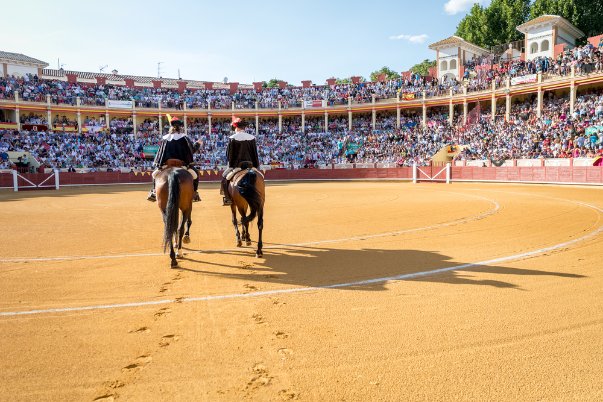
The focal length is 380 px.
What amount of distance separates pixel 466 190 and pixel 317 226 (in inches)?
494

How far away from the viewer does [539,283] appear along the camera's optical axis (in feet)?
14.0

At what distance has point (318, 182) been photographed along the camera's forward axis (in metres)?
31.0

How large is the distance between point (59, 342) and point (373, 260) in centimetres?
389

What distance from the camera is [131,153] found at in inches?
1444

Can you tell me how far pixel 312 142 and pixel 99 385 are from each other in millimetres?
39131

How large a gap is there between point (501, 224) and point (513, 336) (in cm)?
582

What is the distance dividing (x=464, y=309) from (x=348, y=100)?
40.1m

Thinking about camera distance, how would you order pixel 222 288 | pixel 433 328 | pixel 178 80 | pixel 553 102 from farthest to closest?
1. pixel 178 80
2. pixel 553 102
3. pixel 222 288
4. pixel 433 328

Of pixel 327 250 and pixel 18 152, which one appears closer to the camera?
pixel 327 250

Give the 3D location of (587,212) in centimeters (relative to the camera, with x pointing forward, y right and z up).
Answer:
(965, 718, -29)

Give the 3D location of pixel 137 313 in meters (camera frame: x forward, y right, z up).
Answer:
(3.66, -1.56, -1.07)

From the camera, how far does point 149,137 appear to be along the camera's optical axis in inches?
1553

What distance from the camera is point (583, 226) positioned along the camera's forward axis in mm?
7703

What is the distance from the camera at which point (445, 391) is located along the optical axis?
236cm

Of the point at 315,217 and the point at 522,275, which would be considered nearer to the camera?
the point at 522,275

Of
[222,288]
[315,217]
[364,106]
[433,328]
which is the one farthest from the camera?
[364,106]

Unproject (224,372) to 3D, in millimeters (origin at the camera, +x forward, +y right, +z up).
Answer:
(2594, -523, -1159)

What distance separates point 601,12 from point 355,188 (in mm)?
42058

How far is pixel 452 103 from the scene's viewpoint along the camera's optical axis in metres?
37.4

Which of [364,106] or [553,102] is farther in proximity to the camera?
[364,106]

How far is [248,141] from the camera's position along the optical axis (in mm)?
6836

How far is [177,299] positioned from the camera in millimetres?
4051
